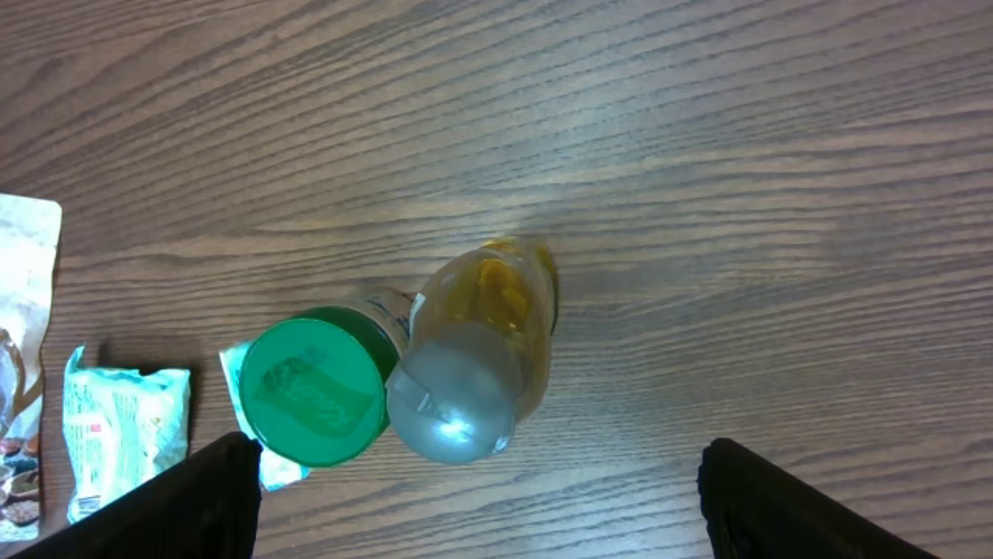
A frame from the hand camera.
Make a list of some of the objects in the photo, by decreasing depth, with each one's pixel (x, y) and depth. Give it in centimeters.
- white snack bag: [123, 429], 29.3 cm
- light blue packet: [276, 471], 24.9 cm
- bottle with gray cap: [475, 365], 11.6 cm

